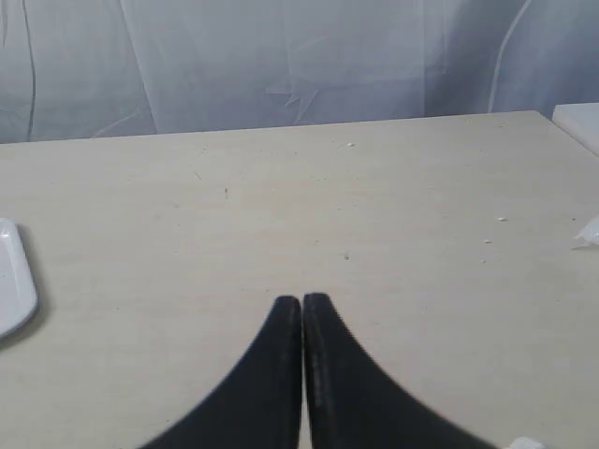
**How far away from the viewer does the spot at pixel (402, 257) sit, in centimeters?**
41

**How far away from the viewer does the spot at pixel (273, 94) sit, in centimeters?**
79

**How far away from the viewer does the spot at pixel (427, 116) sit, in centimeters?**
79

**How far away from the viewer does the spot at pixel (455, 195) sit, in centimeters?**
50

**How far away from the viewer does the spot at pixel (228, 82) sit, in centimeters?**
79

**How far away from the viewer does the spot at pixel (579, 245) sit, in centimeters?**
42

